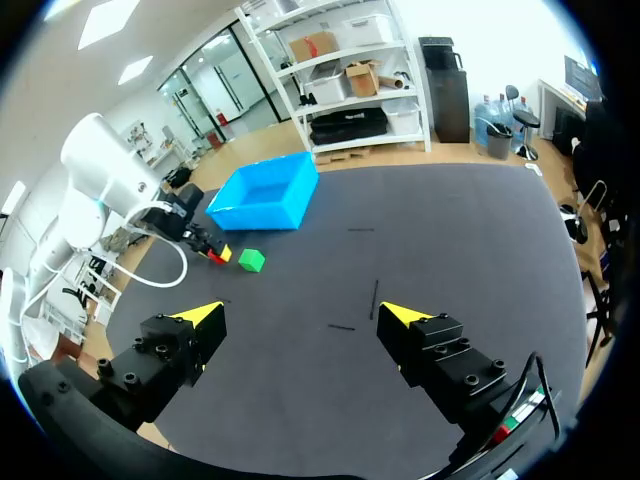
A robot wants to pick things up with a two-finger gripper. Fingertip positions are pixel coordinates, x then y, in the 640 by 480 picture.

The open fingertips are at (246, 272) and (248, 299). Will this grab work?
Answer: No

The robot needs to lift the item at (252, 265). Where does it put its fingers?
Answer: [[246, 280], [260, 247]]

